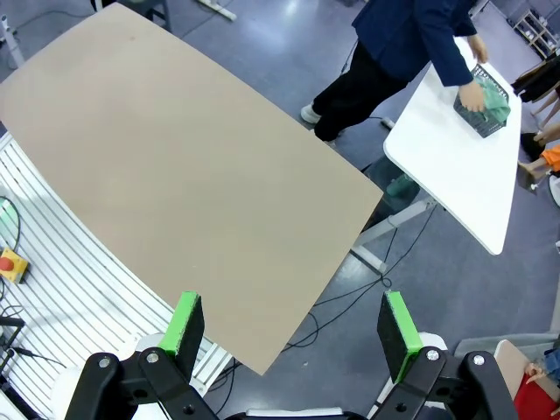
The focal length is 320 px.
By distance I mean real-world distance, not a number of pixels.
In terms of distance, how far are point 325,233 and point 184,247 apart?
1.138ft

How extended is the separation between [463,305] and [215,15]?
287.7 cm

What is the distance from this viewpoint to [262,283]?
719 mm

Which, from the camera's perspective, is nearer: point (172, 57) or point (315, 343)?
point (172, 57)

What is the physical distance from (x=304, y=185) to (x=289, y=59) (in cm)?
172.8

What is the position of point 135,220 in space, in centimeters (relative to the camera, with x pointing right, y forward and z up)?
(-34.0, 68.7, -0.7)

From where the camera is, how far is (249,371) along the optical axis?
1465mm

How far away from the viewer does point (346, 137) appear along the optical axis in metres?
2.05

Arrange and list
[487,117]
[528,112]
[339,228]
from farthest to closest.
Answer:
[528,112]
[487,117]
[339,228]

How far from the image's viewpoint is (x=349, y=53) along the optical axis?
93.00 inches

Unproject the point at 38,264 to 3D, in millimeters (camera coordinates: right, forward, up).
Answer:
(-684, 705, -135)

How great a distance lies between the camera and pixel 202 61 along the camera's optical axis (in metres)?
0.88

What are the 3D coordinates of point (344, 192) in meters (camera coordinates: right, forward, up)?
(0.172, 0.852, 0.065)

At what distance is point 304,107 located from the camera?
200.7 centimetres

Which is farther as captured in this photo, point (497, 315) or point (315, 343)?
point (497, 315)

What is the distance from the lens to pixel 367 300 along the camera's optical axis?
172.8 centimetres

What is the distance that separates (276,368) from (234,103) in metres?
1.27

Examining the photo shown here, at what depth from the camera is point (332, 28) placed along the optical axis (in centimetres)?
244.6

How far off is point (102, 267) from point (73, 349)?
24.6 cm

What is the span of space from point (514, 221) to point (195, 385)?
2.81 m

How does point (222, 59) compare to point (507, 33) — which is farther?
point (507, 33)

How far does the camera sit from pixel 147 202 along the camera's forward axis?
708 millimetres

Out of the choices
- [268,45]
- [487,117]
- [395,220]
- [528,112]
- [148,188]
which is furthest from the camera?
[528,112]
